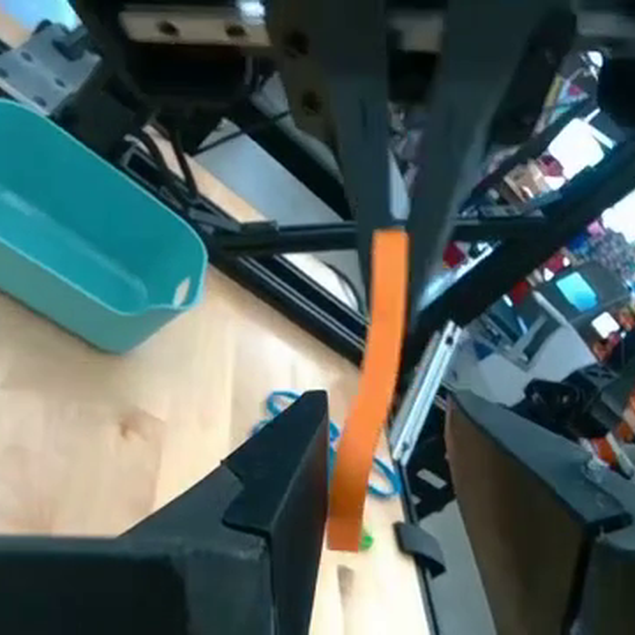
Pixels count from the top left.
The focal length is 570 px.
**Question:** how far in front of the tool tip is the teal basket near (x=37, y=217), along the approach
Report lengths in cm. Reply in plain English.
**Answer:** Roughly 28.0 centimetres.

**Question:** Side offset from my fingertips to the teal basket near (x=37, y=217) in cm? Reply in plain English.
**Answer:** 20.7 centimetres to the left.

